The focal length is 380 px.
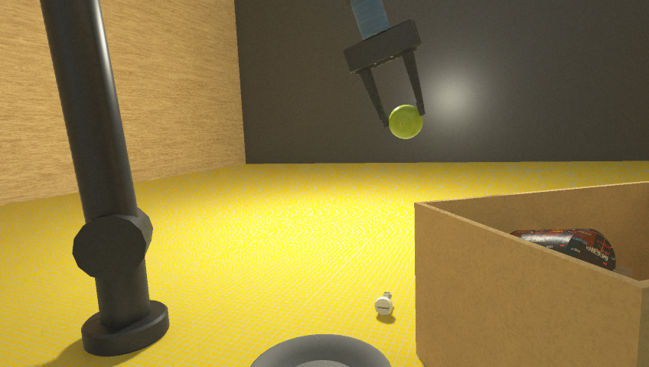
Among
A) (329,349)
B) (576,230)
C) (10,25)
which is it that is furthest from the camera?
(10,25)

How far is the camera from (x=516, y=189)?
1.831 metres

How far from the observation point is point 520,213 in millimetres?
550

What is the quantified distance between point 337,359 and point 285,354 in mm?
72

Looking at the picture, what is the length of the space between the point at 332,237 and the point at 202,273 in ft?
1.332

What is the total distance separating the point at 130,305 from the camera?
597 millimetres

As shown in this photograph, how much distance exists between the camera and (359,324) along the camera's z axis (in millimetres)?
637

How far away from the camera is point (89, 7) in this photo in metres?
0.542

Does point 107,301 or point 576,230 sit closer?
point 576,230

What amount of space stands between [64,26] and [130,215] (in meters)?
0.280

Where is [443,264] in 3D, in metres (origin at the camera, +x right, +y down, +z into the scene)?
(0.141, 0.096, 0.455)

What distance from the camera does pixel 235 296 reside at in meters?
0.769

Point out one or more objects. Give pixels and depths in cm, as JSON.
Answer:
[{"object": "bolt", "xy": [384, 304], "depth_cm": 65.8}]

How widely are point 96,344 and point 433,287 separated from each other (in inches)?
19.48

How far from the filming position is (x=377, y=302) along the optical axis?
661 mm

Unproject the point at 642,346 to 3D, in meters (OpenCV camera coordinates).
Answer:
(0.195, 0.100, 0.235)

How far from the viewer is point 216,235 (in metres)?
1.245

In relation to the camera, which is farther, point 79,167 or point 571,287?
point 79,167
